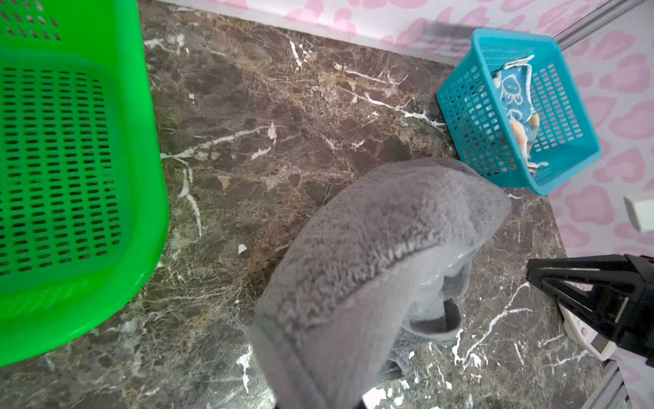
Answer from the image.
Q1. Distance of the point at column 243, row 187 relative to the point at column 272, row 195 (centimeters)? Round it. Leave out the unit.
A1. 3

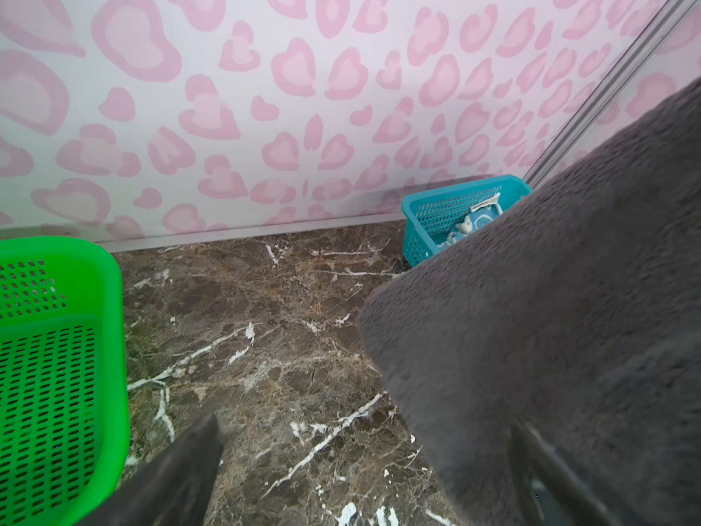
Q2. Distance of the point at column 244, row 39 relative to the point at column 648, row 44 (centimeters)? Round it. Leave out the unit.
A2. 70

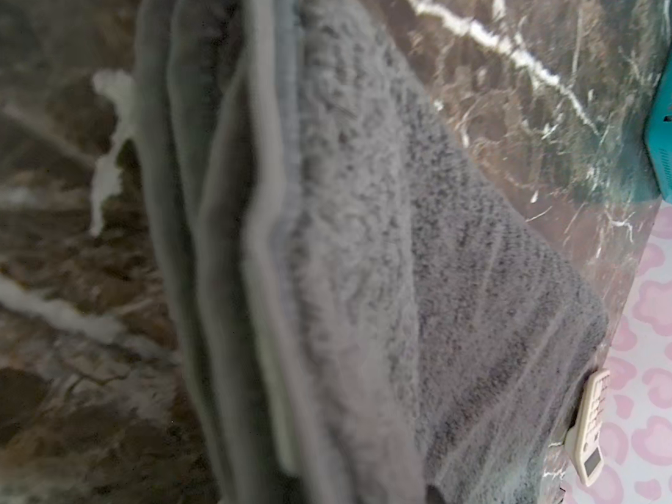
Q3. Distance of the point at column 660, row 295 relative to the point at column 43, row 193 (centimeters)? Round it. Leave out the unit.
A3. 84

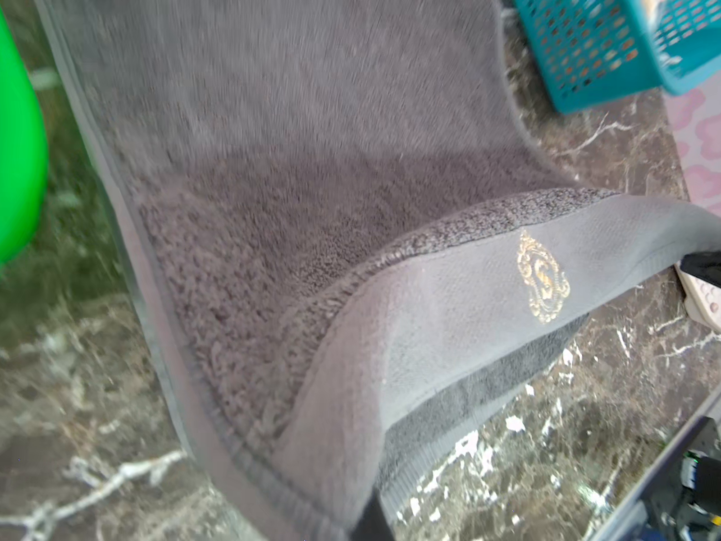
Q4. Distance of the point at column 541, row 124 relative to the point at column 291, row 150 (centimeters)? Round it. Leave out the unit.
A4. 35

